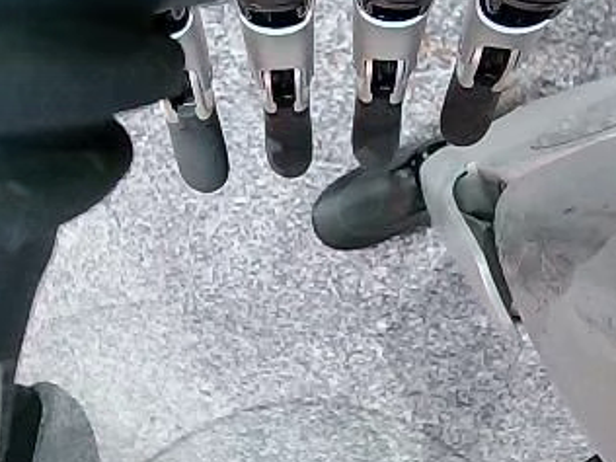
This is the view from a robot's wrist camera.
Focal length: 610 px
how far away is the point at x=51, y=295 from the camera in this shot
A) 98.6 centimetres
B) 62.7 centimetres
B) 62.7 centimetres
depth of the point at x=160, y=363
A) 62.0 centimetres
B) 135.9 centimetres
A) 62.0 centimetres
Between the point at x=59, y=314 and the point at x=406, y=211, what's the distance?
A) 21.1 centimetres
B) 36.4 centimetres
C) 108.3 centimetres
D) 62.8 centimetres
B) 36.4 centimetres
Find the distance between the point at x=338, y=307 and the point at x=410, y=256.
A) 4.1 centimetres
B) 8.3 centimetres
C) 1.0 centimetres
D) 2.0 centimetres
B) 8.3 centimetres
Quick sanity check: the point at x=410, y=256 more than 100 centimetres out from the camera?
A) Yes
B) No
B) No
What distance is there between the point at x=160, y=363 and the point at x=412, y=344?
A) 103.9 centimetres
B) 51.3 centimetres
C) 210.4 centimetres
D) 25.3 centimetres
D) 25.3 centimetres
Compare the point at x=406, y=211 with the point at x=59, y=314: which one is closer to the camera?
A) the point at x=406, y=211
B) the point at x=59, y=314
A) the point at x=406, y=211
Need depth of the point at x=412, y=344 from the camera.
A) 37.5 centimetres
B) 57.6 centimetres
C) 24.4 centimetres
B) 57.6 centimetres
